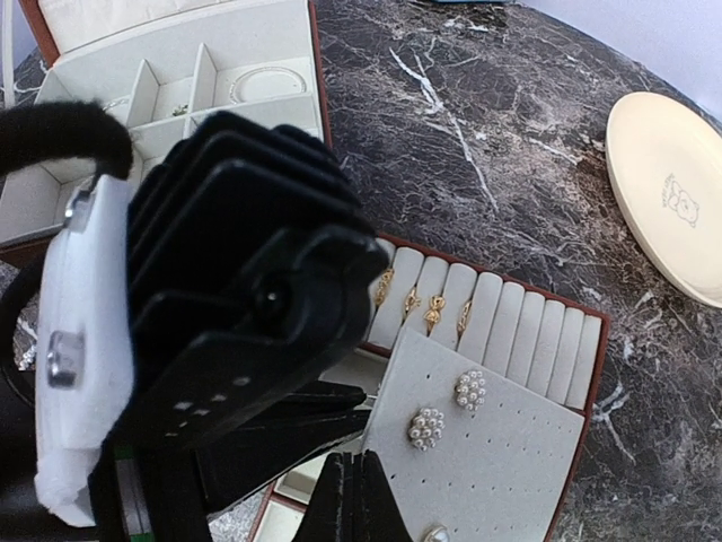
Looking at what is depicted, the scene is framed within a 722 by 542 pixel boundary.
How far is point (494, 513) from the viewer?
4.87 inches

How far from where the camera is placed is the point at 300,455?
10.8cm

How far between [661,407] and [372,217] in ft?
0.797

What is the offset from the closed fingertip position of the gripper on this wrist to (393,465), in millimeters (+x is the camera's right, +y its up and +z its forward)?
(12, -5, 10)

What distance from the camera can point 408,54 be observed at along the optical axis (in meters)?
0.291

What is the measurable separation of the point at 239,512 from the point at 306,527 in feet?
0.532

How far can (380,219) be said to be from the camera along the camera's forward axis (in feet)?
0.790

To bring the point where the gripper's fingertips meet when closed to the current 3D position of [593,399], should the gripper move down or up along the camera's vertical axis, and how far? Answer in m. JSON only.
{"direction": "down", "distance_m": 0.020}

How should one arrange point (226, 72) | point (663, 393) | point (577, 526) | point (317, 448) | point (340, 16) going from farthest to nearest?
point (340, 16)
point (226, 72)
point (663, 393)
point (577, 526)
point (317, 448)

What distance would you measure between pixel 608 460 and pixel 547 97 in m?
0.282

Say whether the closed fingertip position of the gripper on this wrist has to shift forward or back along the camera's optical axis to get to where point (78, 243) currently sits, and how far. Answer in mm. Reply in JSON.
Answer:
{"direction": "back", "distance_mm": 47}

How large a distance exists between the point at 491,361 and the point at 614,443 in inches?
4.52

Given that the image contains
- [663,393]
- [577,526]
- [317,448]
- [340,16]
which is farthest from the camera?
[340,16]

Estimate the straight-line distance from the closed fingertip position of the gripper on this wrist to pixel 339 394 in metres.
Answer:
0.048

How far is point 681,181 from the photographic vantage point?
0.811 feet

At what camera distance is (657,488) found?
0.584ft

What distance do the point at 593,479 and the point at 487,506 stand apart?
0.125 meters

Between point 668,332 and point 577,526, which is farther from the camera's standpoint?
point 668,332

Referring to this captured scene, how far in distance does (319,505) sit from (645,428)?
246 millimetres

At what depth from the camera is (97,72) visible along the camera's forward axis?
24.7cm

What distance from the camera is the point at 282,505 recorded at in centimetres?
17.7

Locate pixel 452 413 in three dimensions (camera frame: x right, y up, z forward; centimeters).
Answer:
(3.3, -4.6, 11.6)

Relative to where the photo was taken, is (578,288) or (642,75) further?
(642,75)

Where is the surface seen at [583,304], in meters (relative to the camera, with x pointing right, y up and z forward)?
(0.152, -0.021, 0.221)

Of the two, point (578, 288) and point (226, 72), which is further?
point (226, 72)

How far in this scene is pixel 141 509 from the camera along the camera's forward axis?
0.232 ft

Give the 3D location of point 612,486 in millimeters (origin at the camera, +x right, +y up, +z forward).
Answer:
(168, -137, 182)
